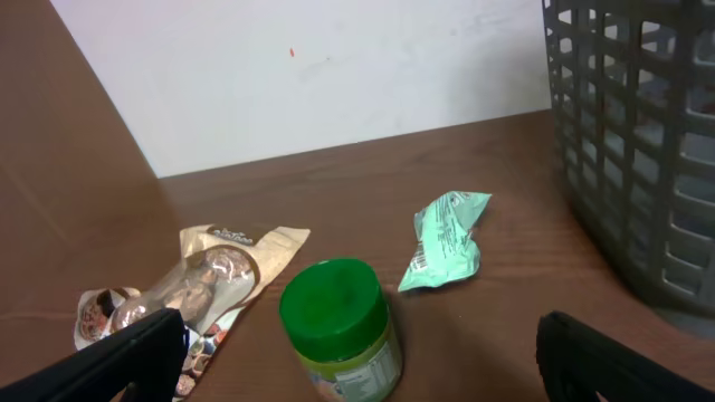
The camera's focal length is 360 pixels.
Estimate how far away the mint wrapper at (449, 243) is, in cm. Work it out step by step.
Physical size ≈ 5.1 cm
Opposite edges: (416, 238), (478, 248)
Size in the image = √((478 - 416)² + (248 - 238)²) = 63 px
Distance from the camera = focal length × physical size / size in the image = 360 × 5.1 / 63 = 29.1 cm
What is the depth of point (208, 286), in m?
0.367
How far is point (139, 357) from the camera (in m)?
0.078
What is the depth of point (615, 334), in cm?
24.6
